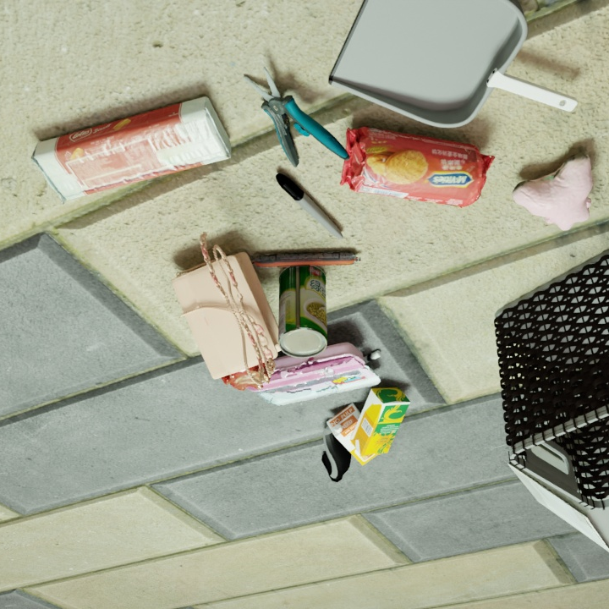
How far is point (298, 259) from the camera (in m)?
1.060
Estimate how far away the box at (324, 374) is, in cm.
124.9
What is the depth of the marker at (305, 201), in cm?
99.4
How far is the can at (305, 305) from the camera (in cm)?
107.3
